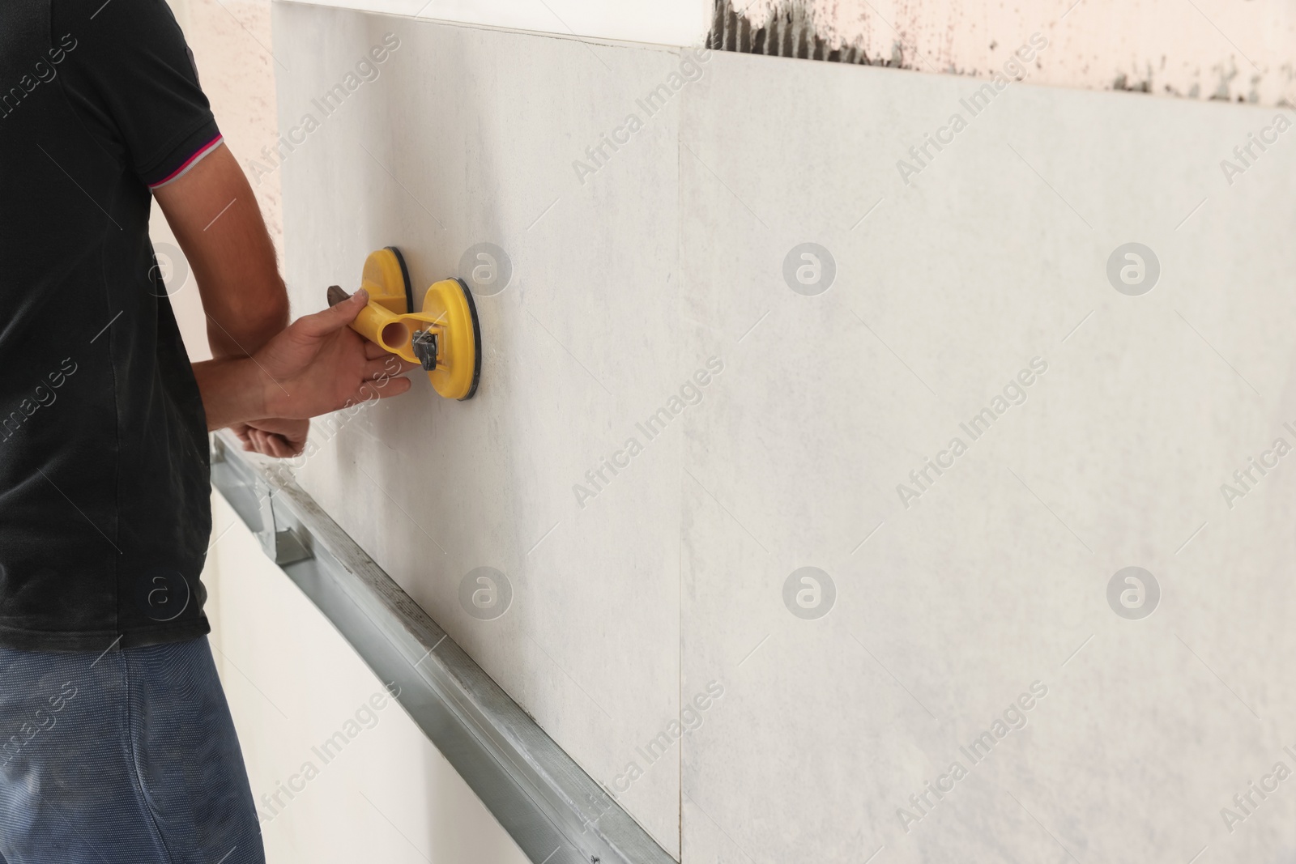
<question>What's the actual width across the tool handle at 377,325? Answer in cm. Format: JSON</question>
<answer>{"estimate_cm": 4.0}</answer>
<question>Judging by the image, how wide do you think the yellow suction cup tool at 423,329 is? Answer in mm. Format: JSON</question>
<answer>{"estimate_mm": 102}</answer>
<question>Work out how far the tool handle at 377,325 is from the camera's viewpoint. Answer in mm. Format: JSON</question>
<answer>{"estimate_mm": 1670}</answer>
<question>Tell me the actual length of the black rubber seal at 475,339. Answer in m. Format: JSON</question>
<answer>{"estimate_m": 0.120}</answer>
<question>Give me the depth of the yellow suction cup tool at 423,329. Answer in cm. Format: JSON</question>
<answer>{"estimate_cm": 166.0}</answer>
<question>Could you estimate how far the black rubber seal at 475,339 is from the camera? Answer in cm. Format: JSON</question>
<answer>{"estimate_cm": 161.0}</answer>
